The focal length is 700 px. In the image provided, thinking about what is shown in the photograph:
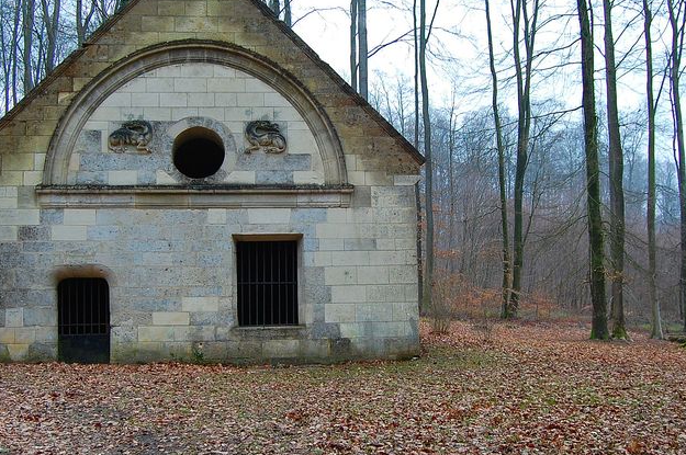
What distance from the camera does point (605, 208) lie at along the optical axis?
17.4 metres

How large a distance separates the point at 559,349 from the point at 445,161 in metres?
26.8

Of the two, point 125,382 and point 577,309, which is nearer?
point 125,382

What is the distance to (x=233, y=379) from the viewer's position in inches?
434

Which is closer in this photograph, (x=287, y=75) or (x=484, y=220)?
(x=287, y=75)

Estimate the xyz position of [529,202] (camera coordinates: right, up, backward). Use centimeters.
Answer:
(925, 125, -3491)

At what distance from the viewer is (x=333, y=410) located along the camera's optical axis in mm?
8839

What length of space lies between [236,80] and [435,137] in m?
30.9

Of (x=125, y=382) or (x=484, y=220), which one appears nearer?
(x=125, y=382)

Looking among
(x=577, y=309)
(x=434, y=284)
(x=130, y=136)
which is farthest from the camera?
(x=577, y=309)

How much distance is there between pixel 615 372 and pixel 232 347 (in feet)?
21.5

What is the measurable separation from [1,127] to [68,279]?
2.89 meters

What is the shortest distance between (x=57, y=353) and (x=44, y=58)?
1921 centimetres

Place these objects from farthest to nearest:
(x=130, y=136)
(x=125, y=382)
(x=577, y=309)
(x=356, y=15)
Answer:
(x=577, y=309) → (x=356, y=15) → (x=130, y=136) → (x=125, y=382)

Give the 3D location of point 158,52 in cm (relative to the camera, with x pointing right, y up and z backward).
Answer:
(-332, 316, -1271)

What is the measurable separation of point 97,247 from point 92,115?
235 cm

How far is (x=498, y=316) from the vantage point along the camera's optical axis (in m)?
26.7

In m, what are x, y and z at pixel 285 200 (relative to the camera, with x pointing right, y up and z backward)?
(-1.03, 0.50, -12.75)

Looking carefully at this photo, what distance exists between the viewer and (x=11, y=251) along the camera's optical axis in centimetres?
1224

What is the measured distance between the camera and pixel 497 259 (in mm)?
31086

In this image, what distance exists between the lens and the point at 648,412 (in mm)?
8519

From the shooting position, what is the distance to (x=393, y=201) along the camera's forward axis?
1300 centimetres

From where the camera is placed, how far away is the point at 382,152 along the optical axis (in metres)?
13.0
